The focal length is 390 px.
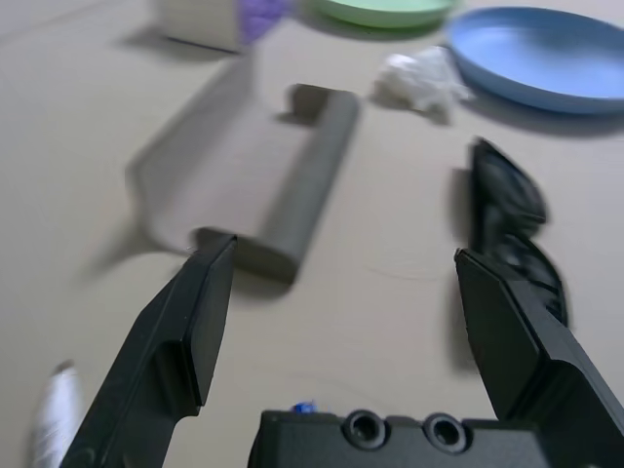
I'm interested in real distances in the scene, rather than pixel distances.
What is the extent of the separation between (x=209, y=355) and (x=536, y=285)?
173 mm

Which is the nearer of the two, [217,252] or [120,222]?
[217,252]

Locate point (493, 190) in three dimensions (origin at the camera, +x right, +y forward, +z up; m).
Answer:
(0.111, 0.234, 0.027)

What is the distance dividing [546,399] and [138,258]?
19.8 cm

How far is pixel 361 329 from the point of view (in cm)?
19.2

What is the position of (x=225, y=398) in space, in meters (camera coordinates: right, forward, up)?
(-0.038, 0.167, -0.072)

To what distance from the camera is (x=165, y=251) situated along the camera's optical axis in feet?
0.71

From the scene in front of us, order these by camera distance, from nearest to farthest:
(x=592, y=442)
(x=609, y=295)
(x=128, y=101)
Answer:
(x=592, y=442) → (x=609, y=295) → (x=128, y=101)

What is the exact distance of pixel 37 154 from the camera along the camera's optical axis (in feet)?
0.87

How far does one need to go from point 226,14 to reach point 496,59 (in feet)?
0.89

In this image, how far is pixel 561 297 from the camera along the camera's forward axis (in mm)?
194

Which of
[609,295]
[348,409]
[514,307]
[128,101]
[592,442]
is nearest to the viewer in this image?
[592,442]

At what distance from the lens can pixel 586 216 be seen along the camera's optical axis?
0.25 metres

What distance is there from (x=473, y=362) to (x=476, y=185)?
0.11 metres

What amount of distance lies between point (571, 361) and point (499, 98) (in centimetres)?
33.0

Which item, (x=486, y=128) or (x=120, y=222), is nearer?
(x=120, y=222)

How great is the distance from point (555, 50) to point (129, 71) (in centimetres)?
43.0

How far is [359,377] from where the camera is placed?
0.18 meters

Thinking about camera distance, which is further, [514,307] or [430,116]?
[430,116]

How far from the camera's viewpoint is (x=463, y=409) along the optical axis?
0.17 m

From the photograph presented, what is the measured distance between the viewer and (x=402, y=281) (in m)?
0.21

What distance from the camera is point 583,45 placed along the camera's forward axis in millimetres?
400

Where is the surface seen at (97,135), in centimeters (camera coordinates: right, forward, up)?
(-15.9, 28.3, 7.4)
